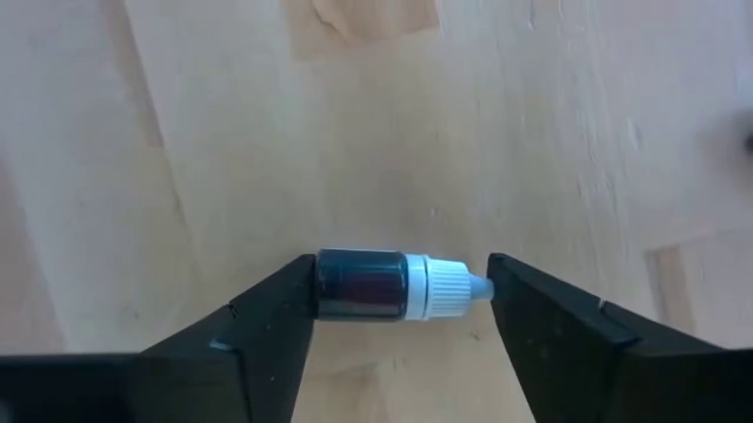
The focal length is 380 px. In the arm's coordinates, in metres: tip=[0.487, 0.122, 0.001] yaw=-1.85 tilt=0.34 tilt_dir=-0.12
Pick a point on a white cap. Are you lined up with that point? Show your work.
White cap: at (442, 287)
Spot straight below the gripper: (412, 275)
Offset right in the image ≈ 0.007 m
Offset up in the image ≈ 0.000 m
Image right, in the arm's axes = (cos(yaw), sin(yaw)) = (cos(-1.85), sin(-1.85)) = (-0.276, -0.961)
Image up, in the arm's axes = (-sin(yaw), cos(yaw)) = (0.961, -0.276)
Move = offset right × image right + offset up × image up = 0.007 × (-0.276, -0.961) + 0.000 × (0.961, -0.276) = (-0.002, -0.007) m
Target = tip + move = (0.487, 0.122) + (-0.002, -0.007) = (0.485, 0.115) m
Distance to move = √((-0.002)² + (-0.007)²) = 0.007 m
Lined up (within 0.02 m)? 0.007 < 0.02, so yes
